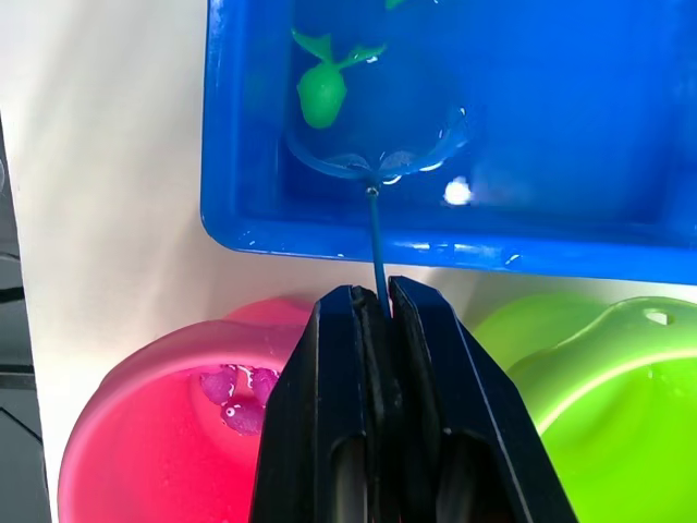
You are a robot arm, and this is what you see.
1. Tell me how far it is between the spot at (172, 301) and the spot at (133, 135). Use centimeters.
approximately 7.9 centimeters
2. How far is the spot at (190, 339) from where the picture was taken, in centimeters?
approximately 12.4 centimeters
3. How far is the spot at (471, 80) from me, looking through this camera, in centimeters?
approximately 18.1 centimeters
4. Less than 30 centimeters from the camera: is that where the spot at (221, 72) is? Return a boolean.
true
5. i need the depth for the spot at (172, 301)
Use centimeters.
approximately 20.6 centimeters
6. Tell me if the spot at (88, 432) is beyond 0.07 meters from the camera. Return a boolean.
true
